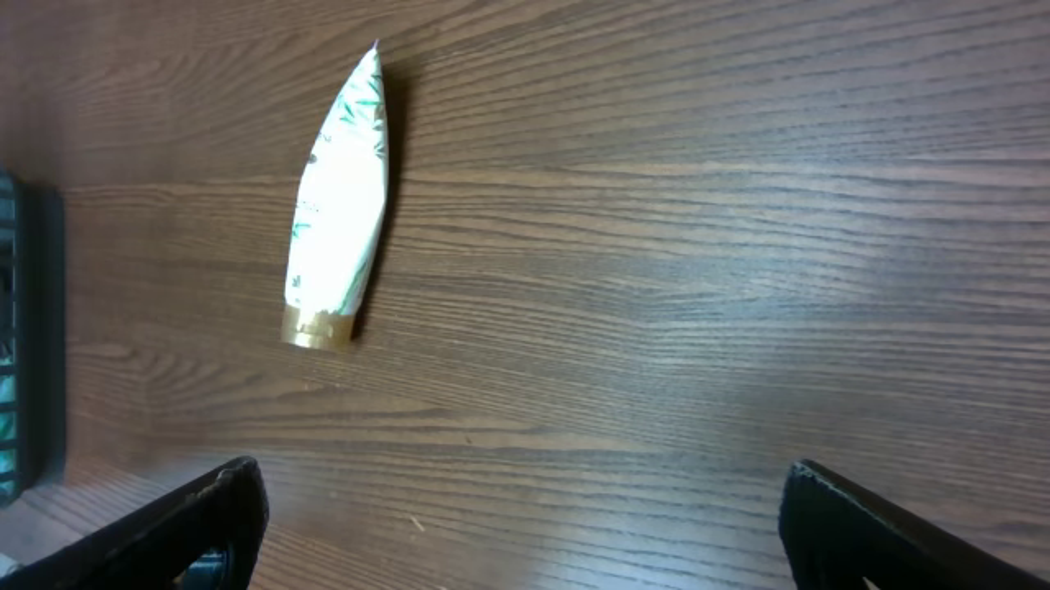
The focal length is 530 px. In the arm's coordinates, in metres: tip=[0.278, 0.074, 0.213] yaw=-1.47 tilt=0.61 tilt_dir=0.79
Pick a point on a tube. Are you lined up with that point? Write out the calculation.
Tube: pixel (340, 204)
Where the gripper would land, going straight down: (681, 365)
Offset right in the image: about -0.219 m
Offset up in the image: about 0.102 m
Image right, in the arm's axes = (cos(yaw), sin(yaw)) = (cos(-1.47), sin(-1.47)) = (0.101, -0.995)
Image up, in the arm's axes = (-sin(yaw), cos(yaw)) = (0.995, 0.101)
Move = offset right * image right + offset up * image up = -0.219 * (0.101, -0.995) + 0.102 * (0.995, 0.101) = (0.079, 0.228) m
Target = tip + move = (0.278, 0.074) + (0.079, 0.228) = (0.357, 0.302) m
Distance to move = sqrt(0.079^2 + 0.228^2) = 0.241 m
Lined up (within 0.02 m)? 0.241 >= 0.02, so no
